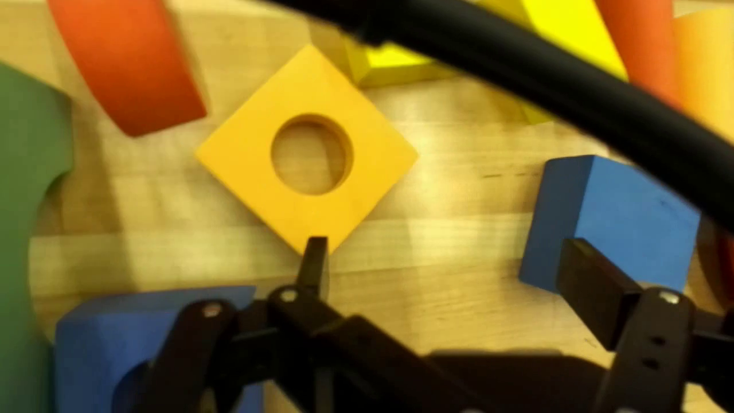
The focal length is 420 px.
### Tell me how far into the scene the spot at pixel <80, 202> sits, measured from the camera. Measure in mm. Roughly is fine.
The camera sees the spot at pixel <80, 202> at a depth of 195 millimeters.

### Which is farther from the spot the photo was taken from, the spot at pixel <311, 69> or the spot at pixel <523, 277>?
Between the spot at pixel <523, 277> and the spot at pixel <311, 69>, the one that lies farther from the camera is the spot at pixel <523, 277>.

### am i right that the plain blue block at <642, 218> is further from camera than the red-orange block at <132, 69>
yes

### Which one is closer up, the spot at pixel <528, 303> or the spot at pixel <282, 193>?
Between the spot at pixel <282, 193> and the spot at pixel <528, 303>, the nearer to the camera turns out to be the spot at pixel <282, 193>.

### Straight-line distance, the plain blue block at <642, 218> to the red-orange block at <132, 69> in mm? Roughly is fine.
Measured point to point, the plain blue block at <642, 218> and the red-orange block at <132, 69> are 255 millimeters apart.

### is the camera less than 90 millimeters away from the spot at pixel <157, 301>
no

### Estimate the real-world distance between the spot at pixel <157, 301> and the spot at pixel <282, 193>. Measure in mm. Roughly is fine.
The vector from the spot at pixel <157, 301> to the spot at pixel <282, 193> has a length of 71 millimeters.

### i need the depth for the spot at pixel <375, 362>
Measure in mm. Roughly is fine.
From the viewpoint of this photo, the spot at pixel <375, 362> is 82 millimeters away.

